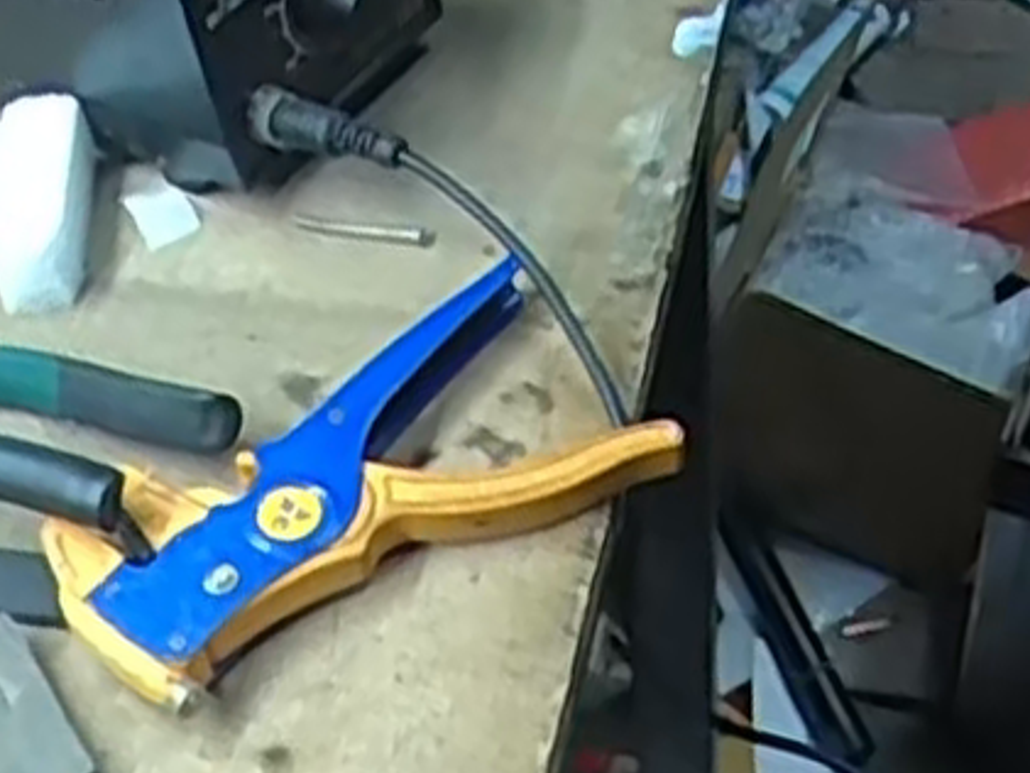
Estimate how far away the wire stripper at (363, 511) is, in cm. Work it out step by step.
Edges: (117, 679), (668, 418)
Real span ≈ 17.3 cm
Apparent span = √((668 - 117)² + (679 - 418)²) = 610 px
Focal length ≈ 1630 px
Depth = focal length · real span / apparent span = 1630 · 17.3 / 610 = 46.2 cm
